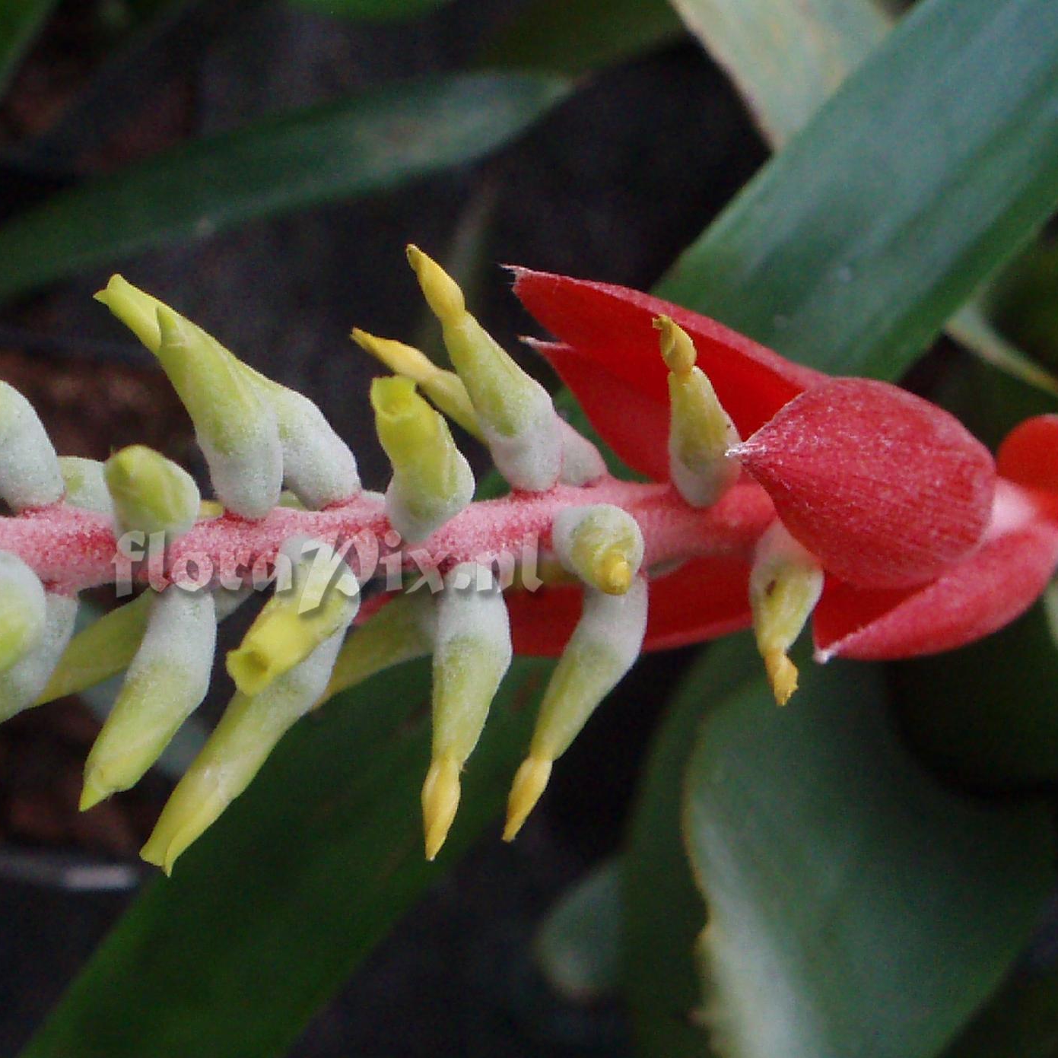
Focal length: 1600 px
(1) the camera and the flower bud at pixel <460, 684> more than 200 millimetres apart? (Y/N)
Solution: N
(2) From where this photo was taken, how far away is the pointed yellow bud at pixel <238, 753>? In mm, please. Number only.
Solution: 102
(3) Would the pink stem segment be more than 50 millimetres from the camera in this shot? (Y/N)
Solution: Y
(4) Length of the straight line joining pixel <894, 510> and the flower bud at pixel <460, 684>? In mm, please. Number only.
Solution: 35
